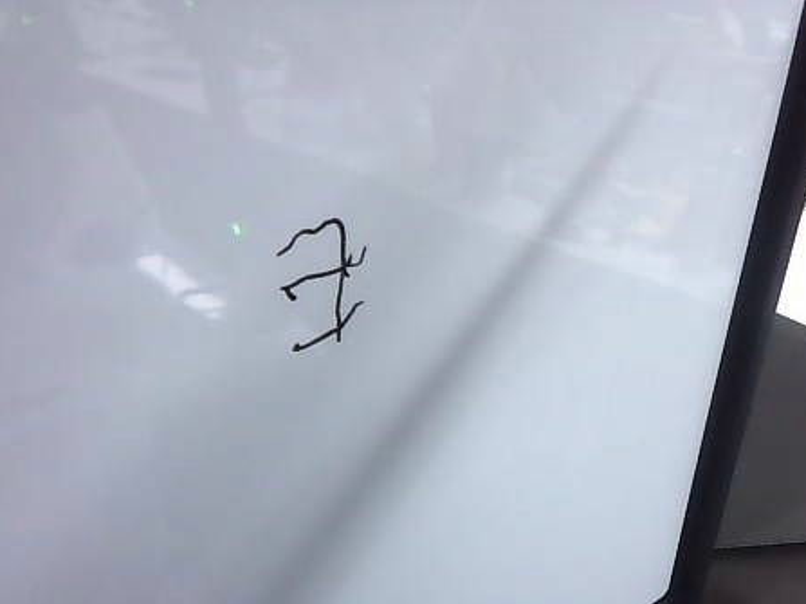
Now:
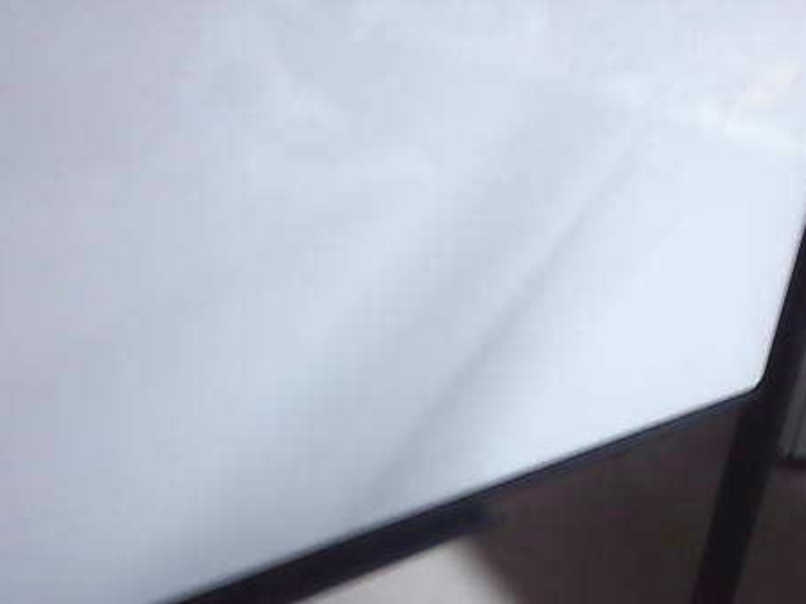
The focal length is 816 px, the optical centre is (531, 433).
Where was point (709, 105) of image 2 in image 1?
[595, 386]
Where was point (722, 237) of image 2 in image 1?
[619, 488]
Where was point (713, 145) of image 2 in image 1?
[602, 416]
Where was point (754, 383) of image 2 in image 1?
[663, 592]
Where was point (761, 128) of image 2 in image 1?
[651, 388]
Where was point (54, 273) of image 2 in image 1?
out of view
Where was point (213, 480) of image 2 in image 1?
out of view
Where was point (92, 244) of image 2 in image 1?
out of view
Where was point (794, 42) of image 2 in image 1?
[677, 309]
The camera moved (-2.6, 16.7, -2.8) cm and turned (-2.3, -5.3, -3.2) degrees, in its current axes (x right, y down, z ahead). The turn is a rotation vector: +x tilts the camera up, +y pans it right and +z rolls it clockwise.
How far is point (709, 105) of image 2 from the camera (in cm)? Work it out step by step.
Match in image 1: (595, 386)
Lens distortion: small
With the camera's turn undone = (595, 386) rotated by (2.3, 5.3, 3.2) degrees = (676, 358)
Disparity in y = 358 - 105 = 253 px
Pixels from centre = 358 - 433 = -75 px
Depth = (focal length · move down - pixels from centre · move ahead) / disparity = (816 · 16.7 - (-75) · (-2.8)) / 253 = (13627.2 - 210) / 253 = 13417.2 / 253 = 53.0 cm
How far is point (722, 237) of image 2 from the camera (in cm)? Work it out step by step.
Match in image 1: (619, 488)
Lens distortion: small
With the camera's turn undone = (619, 488) rotated by (2.3, 5.3, 3.2) degrees = (694, 463)
Disparity in y = 463 - 237 = 226 px
Pixels from centre = 463 - 433 = 30 px
Depth = (focal length · move down - pixels from centre · move ahead) / disparity = (816 · 16.7 - 30 · (-2.8)) / 226 = (13627.2 - (-84)) / 226 = 13711.2 / 226 = 60.7 cm
